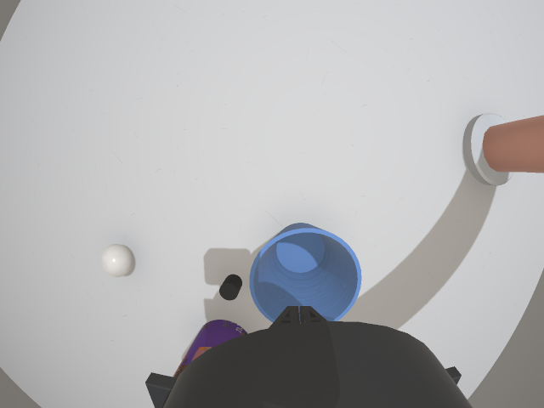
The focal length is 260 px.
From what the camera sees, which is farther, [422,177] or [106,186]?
[106,186]

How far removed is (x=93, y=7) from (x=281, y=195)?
16.38 inches

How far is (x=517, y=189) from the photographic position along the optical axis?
24.9 cm

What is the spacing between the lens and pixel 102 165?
281 millimetres

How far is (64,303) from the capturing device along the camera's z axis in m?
0.31

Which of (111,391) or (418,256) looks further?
(111,391)

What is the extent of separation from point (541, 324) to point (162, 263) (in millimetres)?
1939

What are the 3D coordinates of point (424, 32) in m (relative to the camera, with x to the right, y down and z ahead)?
(0.191, -0.214, 0.240)

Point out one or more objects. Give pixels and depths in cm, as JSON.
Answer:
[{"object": "cap", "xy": [230, 287], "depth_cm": 25.6}, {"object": "ball", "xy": [116, 260], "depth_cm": 25.4}, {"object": "cup", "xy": [305, 273], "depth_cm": 27.0}]

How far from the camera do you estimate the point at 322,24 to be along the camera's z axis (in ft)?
0.82

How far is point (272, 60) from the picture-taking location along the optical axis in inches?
10.14

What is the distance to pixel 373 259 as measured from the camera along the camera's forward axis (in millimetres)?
271

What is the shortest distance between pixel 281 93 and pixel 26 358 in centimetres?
75.6

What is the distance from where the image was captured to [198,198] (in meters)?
0.28

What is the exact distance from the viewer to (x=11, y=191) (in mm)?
299

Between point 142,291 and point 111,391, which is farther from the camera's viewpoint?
point 111,391

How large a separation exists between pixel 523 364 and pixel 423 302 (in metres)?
1.75

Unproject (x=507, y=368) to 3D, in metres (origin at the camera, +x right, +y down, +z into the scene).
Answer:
(1.401, 0.977, 0.881)
